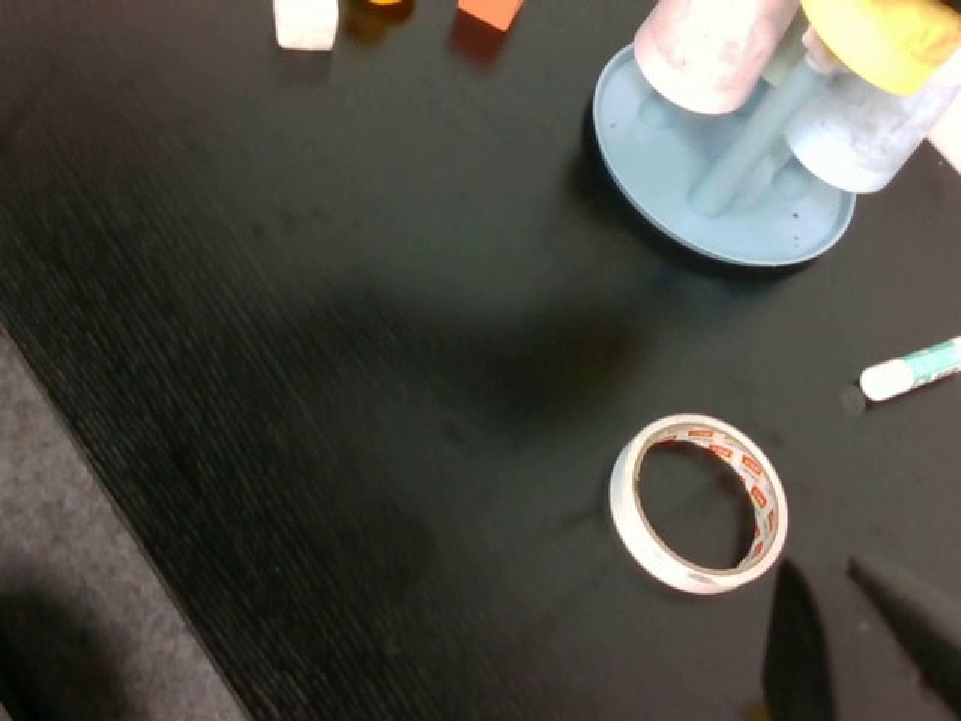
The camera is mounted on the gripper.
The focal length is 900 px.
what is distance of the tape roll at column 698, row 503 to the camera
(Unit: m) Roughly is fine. The depth of the tape roll at column 698, row 503 is 0.48 meters.
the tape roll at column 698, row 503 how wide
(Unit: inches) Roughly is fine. The true width of the tape roll at column 698, row 503 is 4 inches.
